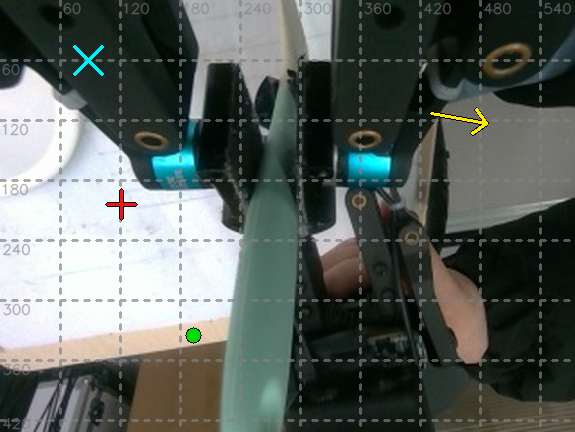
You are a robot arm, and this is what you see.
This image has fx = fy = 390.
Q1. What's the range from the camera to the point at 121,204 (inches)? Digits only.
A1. 13.3

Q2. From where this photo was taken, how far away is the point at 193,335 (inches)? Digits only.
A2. 22.0

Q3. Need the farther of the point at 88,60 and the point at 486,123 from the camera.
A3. point at 486,123

